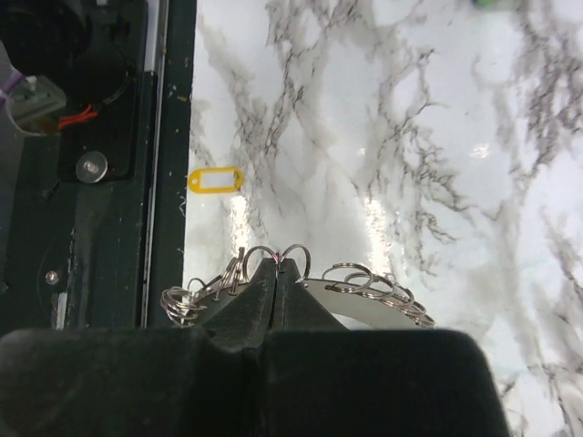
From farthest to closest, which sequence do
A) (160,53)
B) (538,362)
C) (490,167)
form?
(160,53), (490,167), (538,362)

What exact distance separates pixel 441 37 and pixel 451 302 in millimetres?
231

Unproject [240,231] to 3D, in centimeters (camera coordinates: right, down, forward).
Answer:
(-4.4, 0.9, 29.7)

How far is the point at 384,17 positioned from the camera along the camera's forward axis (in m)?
0.328

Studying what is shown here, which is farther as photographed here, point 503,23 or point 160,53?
point 160,53

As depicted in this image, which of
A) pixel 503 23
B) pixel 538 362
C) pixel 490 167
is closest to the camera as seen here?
pixel 538 362

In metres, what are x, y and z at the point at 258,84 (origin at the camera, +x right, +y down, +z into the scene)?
(-0.033, -0.125, 0.327)

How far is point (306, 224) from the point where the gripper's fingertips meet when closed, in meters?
0.145

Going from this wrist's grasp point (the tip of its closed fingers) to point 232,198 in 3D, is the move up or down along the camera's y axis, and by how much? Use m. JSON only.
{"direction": "up", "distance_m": 0.038}

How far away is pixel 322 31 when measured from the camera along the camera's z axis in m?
0.332

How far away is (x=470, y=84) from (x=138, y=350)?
34.3 centimetres

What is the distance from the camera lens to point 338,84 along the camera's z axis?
317mm

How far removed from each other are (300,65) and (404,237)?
181 millimetres

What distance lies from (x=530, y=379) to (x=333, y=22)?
0.335 m

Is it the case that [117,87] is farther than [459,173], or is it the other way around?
[117,87]

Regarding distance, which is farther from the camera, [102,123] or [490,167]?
[102,123]

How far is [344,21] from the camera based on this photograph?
0.332 metres

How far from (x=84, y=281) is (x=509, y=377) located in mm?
339

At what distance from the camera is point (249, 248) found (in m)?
0.293

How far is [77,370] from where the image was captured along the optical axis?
0.104 ft

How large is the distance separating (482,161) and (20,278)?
0.401m

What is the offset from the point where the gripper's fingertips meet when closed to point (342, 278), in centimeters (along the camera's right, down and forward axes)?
(4.3, 2.5, 13.0)

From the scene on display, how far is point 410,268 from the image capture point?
0.902 feet

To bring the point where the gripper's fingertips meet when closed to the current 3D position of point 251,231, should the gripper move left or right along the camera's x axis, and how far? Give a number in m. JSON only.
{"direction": "left", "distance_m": 0.029}

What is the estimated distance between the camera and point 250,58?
334 mm

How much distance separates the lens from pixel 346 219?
0.289 m

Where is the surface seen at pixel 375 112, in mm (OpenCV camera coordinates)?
(70, -93, 307)
